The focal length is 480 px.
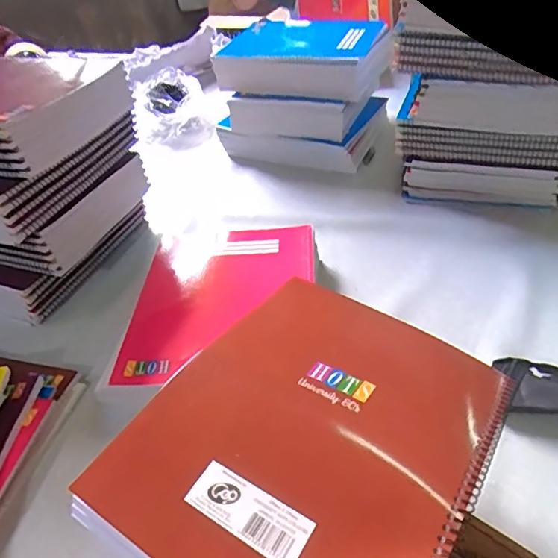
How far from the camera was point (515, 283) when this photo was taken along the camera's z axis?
22.56 inches

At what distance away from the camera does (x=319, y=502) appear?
0.26 meters

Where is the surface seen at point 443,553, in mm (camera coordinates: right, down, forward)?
(81, 135, 238)

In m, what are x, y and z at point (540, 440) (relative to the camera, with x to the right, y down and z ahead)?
(0.228, 0.141, 0.422)

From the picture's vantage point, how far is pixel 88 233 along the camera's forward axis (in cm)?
60.4

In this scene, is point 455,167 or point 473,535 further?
point 455,167

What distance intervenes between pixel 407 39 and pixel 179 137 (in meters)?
0.49

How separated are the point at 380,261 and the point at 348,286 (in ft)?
0.21

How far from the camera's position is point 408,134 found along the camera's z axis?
0.68 metres

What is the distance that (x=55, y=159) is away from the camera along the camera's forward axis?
534 millimetres

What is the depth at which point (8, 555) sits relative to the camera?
38.9 cm

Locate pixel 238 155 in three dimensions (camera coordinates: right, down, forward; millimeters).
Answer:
(-73, -223, 873)

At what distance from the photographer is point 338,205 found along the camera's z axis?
0.75 m

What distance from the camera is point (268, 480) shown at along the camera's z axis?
27.9 cm

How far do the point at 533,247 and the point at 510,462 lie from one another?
1.018 feet

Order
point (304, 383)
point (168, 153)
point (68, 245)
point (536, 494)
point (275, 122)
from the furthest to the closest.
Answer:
point (168, 153)
point (275, 122)
point (68, 245)
point (536, 494)
point (304, 383)

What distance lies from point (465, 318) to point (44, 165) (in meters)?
0.49

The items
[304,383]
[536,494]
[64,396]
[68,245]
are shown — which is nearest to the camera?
[304,383]

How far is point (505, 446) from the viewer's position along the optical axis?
1.384ft

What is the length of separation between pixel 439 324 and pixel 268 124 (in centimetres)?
45.1

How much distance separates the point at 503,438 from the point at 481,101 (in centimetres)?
42.8

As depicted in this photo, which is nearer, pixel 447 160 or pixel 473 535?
pixel 473 535
